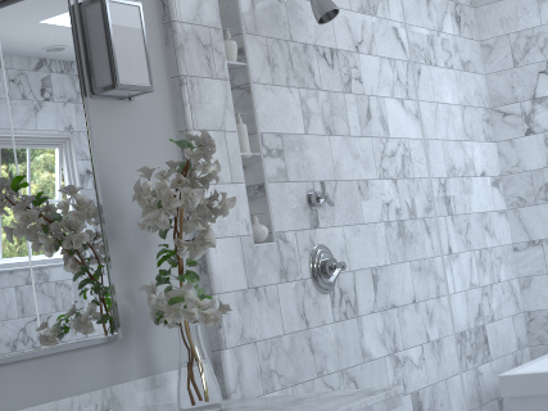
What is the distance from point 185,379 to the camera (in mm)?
2930

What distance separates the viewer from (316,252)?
20.5 ft

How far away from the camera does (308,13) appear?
7.16m

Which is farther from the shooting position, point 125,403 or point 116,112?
point 116,112

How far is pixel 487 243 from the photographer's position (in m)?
6.88

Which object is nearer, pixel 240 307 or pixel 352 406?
pixel 352 406

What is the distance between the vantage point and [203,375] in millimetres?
2929

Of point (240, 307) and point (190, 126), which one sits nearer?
point (190, 126)

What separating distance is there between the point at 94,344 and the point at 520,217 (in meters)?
4.67

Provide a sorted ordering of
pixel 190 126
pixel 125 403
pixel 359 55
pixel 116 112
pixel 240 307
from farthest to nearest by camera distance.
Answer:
pixel 359 55 → pixel 240 307 → pixel 190 126 → pixel 116 112 → pixel 125 403

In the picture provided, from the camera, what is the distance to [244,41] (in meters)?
7.01

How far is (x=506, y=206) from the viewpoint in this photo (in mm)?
7168

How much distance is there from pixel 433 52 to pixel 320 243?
1.80 metres

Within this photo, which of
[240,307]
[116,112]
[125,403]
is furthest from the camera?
[240,307]

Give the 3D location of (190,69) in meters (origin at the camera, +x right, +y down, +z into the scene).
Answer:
(-0.51, -0.82, 6.93)

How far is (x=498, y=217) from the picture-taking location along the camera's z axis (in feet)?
23.2

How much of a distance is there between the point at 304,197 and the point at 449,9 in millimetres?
2044

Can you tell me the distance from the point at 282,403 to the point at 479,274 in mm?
4001

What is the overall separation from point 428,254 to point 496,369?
0.76 metres

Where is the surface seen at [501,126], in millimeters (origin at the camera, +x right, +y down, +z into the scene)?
(1476, -512, 7388)

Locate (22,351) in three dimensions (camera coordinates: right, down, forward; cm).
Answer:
(-59, 34, 266)

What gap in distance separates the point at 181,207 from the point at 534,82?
4.96 metres

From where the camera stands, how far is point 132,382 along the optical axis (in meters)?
2.97
